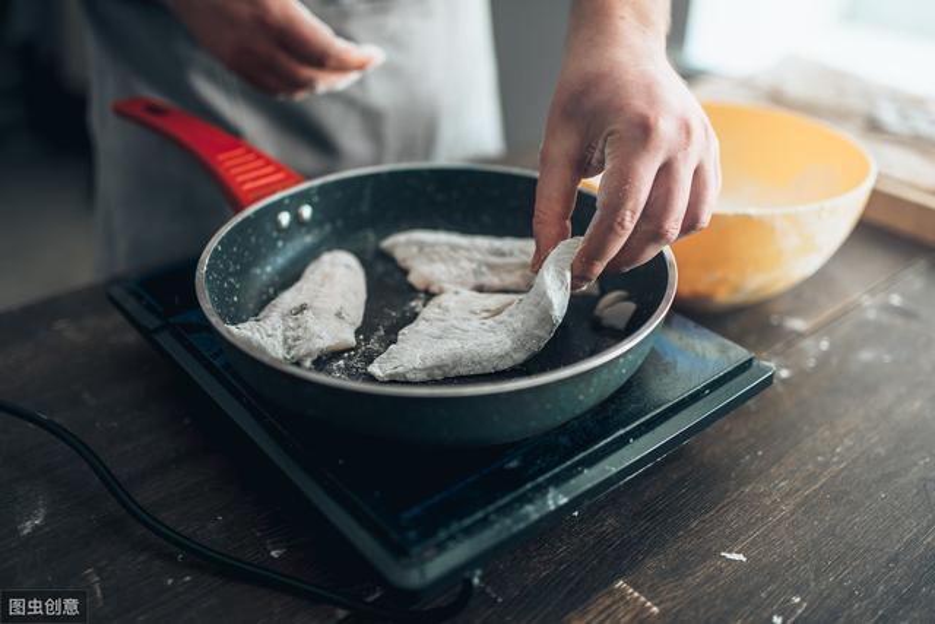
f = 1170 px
Q1. The fish fillet at x=481, y=328: less than 100 centimetres from camera?
A1. Yes

Q2. How far off is the black cooktop surface at x=455, y=485 from whoever took this picture?
A2. 57.3 centimetres

Q3. Which is the more distant of the spot at x=843, y=168 and the frying pan?
A3. The spot at x=843, y=168

Q4. what is distance of the spot at x=269, y=224 to the camera
A4. 74.1 centimetres

Q5. Can you estimate how far the spot at x=734, y=446 is from the frying pan at x=390, y=300?
A5. 22.3 centimetres

